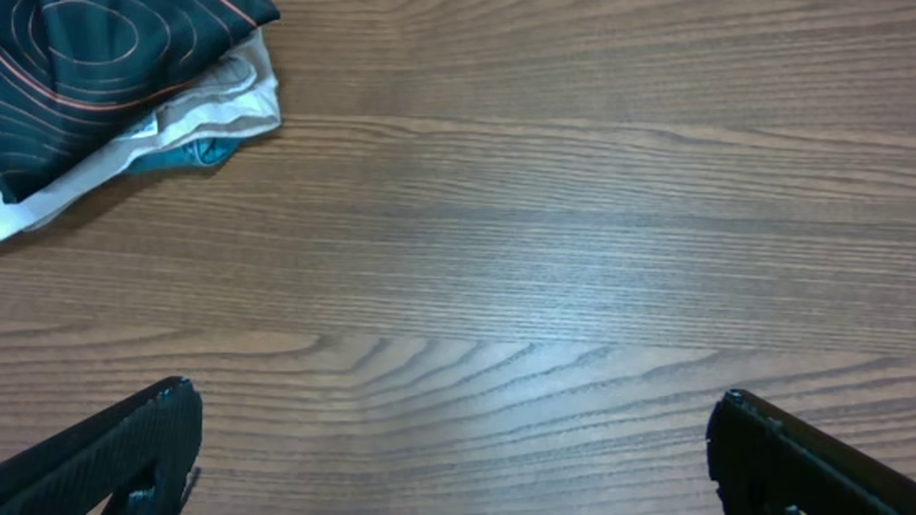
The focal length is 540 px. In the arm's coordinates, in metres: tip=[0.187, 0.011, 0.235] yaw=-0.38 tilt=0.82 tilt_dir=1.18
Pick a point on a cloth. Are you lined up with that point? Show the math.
Cloth: pixel (90, 10)
Going straight down, the gripper lands at: (451, 420)
Error right in the picture ≈ -0.203 m
Error up in the picture ≈ 0.207 m
Picture right, in the arm's axes = (cos(yaw), sin(yaw)) = (cos(-0.38), sin(-0.38)) = (0.929, -0.371)
Picture up, in the arm's axes = (-sin(yaw), cos(yaw)) = (0.371, 0.929)
Move = error right × picture right + error up × picture up = -0.203 × (0.929, -0.371) + 0.207 × (0.371, 0.929) = (-0.112, 0.268) m
New position = tip + move = (0.187, 0.011) + (-0.112, 0.268) = (0.075, 0.279) m
Distance to move = √((-0.112)² + 0.268²) = 0.290 m
Lined up (within 0.02 m)? 0.290 ≥ 0.02, so no
